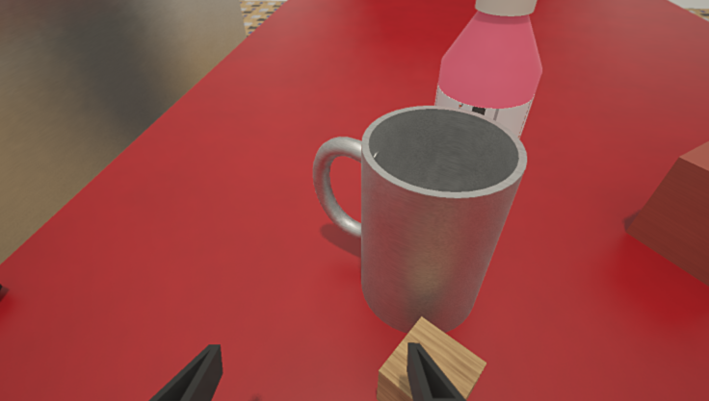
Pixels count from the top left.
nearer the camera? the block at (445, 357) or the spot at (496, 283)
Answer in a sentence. Of the block at (445, 357) and the spot at (496, 283), nearest the camera position is the block at (445, 357).
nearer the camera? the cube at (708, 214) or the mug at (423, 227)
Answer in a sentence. Of the cube at (708, 214) and the mug at (423, 227), nearest the camera position is the mug.
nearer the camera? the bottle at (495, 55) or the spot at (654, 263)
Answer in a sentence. Of the bottle at (495, 55) and the spot at (654, 263), nearest the camera position is the bottle at (495, 55).
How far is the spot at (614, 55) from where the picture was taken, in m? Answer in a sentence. The estimated depth of the spot at (614, 55) from the camera is 0.476m.
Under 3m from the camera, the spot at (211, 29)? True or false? true
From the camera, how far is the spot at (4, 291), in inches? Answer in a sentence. Looking through the camera, the spot at (4, 291) is about 8.6in away.
